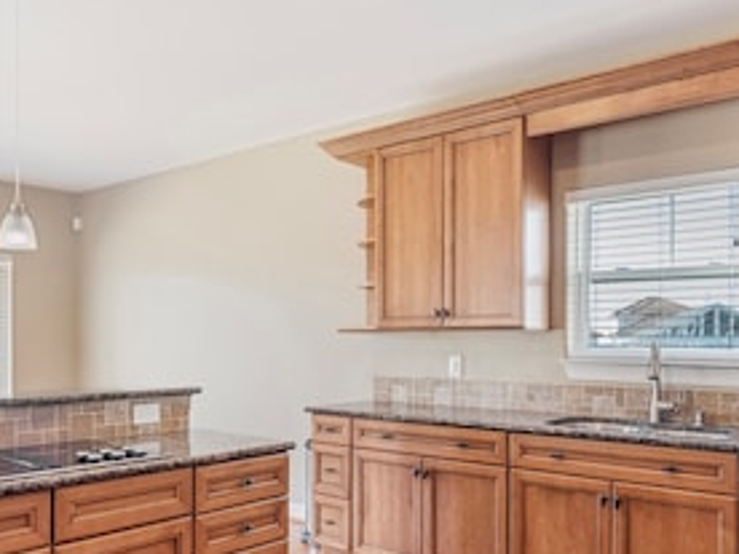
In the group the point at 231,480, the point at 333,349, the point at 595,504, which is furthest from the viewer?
the point at 333,349

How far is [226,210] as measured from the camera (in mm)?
5701

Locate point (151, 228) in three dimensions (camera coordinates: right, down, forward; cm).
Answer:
(-187, -39, 633)

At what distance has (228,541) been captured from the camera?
2636 mm

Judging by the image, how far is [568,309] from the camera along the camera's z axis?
13.3 ft

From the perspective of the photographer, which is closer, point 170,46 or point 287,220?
point 170,46

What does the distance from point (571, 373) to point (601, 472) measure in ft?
2.72

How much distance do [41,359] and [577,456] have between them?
17.1ft

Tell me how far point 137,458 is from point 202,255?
357cm

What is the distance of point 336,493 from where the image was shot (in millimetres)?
4158

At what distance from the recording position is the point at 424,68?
13.6ft

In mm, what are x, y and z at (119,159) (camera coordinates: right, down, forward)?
(-1999, -916, 5921)

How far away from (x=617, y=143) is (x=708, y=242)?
671 millimetres

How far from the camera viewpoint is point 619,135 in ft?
13.0

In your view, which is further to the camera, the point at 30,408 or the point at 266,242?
the point at 266,242

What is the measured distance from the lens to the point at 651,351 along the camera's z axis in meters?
3.66

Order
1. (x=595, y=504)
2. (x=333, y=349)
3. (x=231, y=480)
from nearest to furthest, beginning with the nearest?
(x=231, y=480) → (x=595, y=504) → (x=333, y=349)

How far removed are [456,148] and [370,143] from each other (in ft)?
1.82

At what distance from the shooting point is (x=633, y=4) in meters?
3.40

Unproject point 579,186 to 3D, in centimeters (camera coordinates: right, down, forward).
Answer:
(108, -46, 407)

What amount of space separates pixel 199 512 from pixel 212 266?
3.42m

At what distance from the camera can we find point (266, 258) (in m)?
5.38

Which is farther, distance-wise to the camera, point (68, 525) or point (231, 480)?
point (231, 480)
